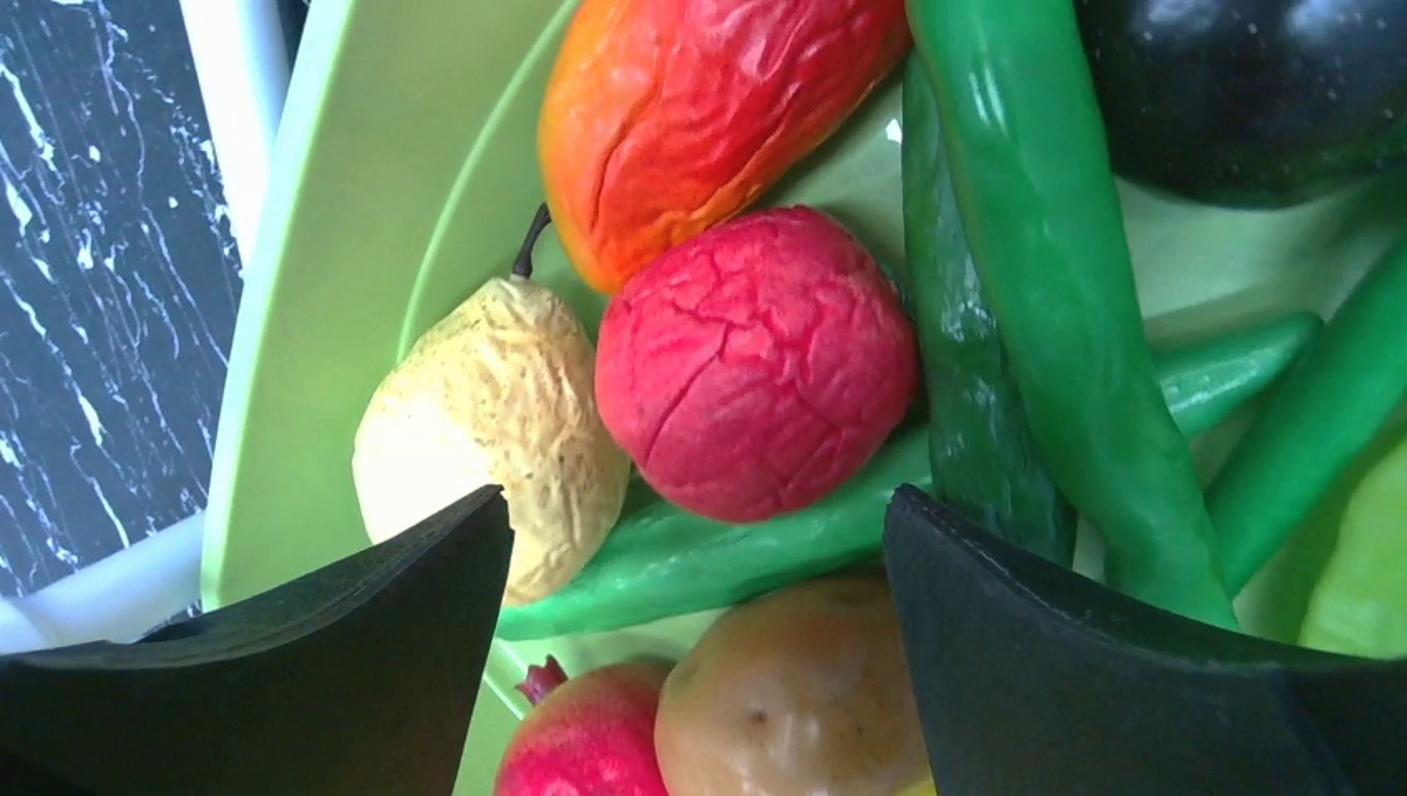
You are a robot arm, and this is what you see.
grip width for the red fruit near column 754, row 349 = 6.1 centimeters
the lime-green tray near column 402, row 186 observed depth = 16.1 centimeters
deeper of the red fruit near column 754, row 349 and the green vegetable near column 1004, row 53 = The red fruit
